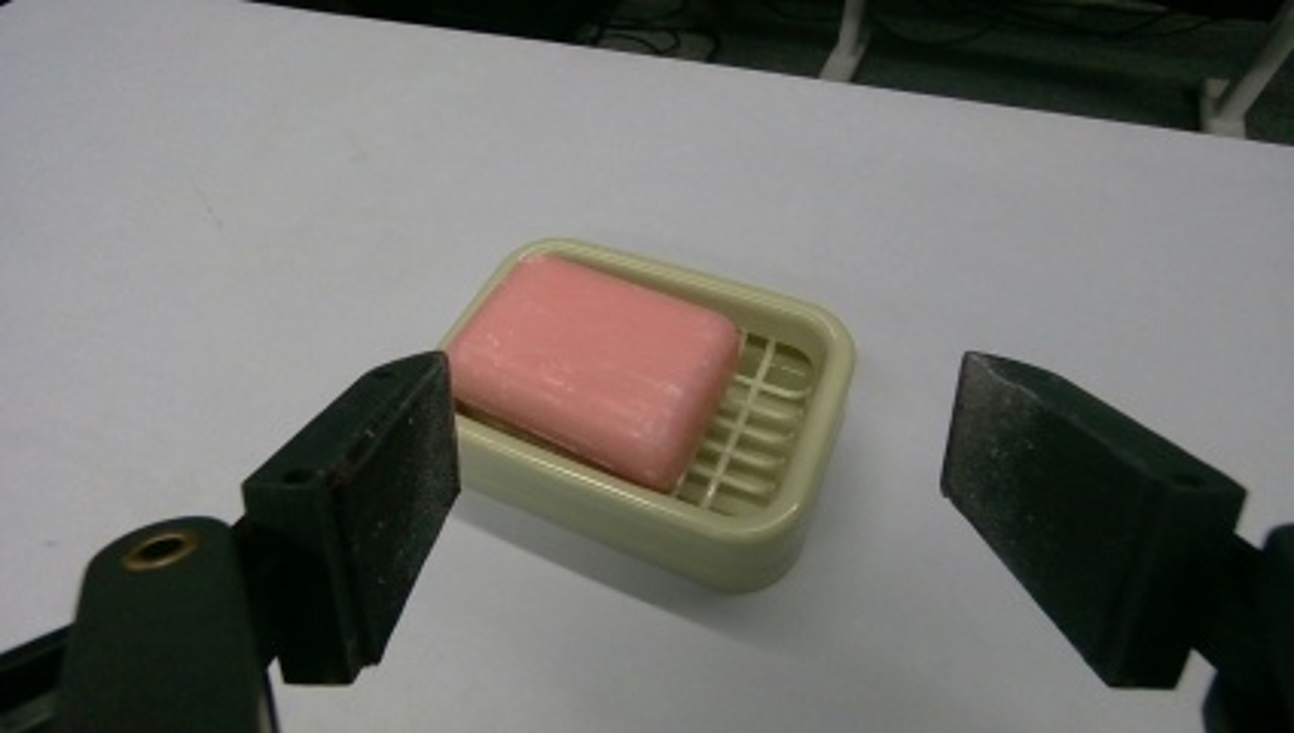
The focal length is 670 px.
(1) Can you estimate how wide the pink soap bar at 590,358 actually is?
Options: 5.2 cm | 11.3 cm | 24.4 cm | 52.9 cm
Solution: 5.2 cm
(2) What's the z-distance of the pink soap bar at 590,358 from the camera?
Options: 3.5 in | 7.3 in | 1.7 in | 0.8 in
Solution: 7.3 in
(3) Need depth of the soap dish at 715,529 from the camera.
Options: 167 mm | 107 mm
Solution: 167 mm
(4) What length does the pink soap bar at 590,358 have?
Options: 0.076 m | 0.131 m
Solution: 0.076 m
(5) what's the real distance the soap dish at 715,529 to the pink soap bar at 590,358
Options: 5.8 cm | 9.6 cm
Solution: 5.8 cm
